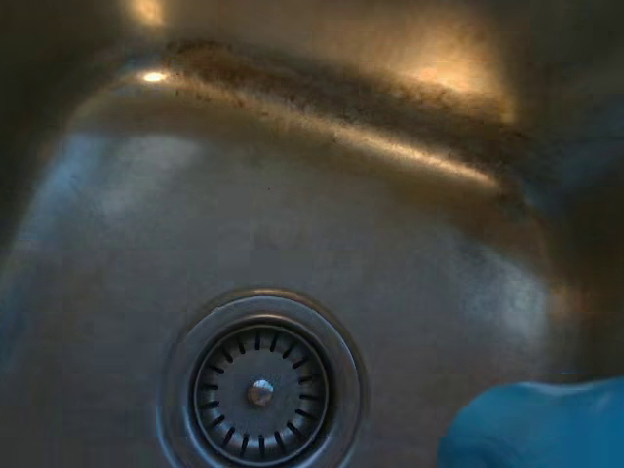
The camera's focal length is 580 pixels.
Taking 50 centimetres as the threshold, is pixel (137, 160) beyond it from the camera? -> No
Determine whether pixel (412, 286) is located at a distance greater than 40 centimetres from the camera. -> No
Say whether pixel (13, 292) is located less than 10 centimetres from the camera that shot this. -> No
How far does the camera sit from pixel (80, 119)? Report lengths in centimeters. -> ~32.2 centimetres
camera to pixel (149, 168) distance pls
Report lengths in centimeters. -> ~32.5 centimetres
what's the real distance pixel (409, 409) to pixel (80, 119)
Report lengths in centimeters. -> ~24.0 centimetres
